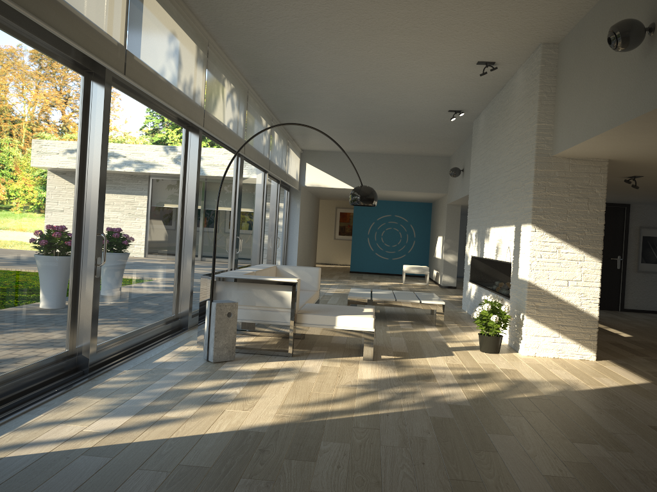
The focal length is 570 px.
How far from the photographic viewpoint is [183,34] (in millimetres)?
5131

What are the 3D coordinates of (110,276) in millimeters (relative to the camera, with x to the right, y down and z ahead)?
(-1655, 286, 4309)

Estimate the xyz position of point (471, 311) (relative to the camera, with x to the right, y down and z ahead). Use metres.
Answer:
(2.10, 1.07, 8.33)

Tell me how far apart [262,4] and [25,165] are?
2.62m

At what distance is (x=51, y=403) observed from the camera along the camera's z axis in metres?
3.25

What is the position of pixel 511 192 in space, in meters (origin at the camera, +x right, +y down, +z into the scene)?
(2.05, -0.52, 6.35)

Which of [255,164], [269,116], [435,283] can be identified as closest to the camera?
[255,164]

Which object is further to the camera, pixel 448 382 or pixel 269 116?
pixel 269 116

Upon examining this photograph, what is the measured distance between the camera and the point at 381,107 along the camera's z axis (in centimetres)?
862

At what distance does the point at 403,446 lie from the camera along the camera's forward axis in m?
2.91

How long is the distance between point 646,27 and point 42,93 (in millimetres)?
3836

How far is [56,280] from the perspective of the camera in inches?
147

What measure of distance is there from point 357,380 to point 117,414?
5.75 ft

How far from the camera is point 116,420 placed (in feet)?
9.97

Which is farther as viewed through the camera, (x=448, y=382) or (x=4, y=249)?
(x=448, y=382)

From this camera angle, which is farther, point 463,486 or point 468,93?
point 468,93

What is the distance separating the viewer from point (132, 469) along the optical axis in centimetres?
244

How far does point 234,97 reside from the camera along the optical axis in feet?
23.1

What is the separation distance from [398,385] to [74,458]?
228 cm

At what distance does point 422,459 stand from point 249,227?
247 inches

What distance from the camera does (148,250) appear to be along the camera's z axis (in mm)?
5024

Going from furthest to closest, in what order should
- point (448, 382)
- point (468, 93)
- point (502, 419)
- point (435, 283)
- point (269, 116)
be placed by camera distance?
point (435, 283) > point (269, 116) > point (468, 93) > point (448, 382) > point (502, 419)

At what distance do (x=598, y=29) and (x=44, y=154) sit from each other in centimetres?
417
